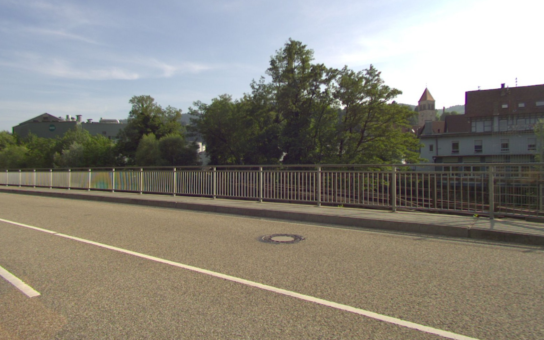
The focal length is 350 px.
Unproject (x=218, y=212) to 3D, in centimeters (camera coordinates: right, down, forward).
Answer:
(-164, 125, 1043)

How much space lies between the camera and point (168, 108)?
6099cm

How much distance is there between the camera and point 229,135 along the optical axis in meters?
55.3

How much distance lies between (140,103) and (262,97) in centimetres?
2270

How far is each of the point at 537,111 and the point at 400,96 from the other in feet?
99.3

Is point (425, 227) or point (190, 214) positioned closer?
point (425, 227)

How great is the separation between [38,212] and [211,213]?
5987 mm

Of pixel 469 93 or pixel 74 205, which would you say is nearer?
pixel 74 205

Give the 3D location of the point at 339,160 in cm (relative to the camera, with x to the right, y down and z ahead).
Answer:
(818, -114, 4304)

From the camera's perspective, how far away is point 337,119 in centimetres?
4426

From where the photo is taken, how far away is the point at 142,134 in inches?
2301

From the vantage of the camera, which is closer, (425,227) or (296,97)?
(425,227)

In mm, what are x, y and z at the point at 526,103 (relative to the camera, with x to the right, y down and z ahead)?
(40691, -10474, 57706)

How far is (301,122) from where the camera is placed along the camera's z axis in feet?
143

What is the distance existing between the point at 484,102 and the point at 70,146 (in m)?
74.0

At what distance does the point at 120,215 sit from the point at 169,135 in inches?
1944

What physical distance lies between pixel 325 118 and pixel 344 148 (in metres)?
4.42

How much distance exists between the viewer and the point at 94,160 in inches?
2308

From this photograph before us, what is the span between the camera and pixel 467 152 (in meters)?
55.5

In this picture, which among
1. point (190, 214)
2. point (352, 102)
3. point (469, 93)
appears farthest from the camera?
point (469, 93)

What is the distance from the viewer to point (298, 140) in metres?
39.8

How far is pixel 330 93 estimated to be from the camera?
4818 centimetres

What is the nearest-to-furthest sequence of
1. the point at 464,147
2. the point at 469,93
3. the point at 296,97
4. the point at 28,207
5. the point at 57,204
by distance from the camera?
the point at 28,207 → the point at 57,204 → the point at 296,97 → the point at 464,147 → the point at 469,93
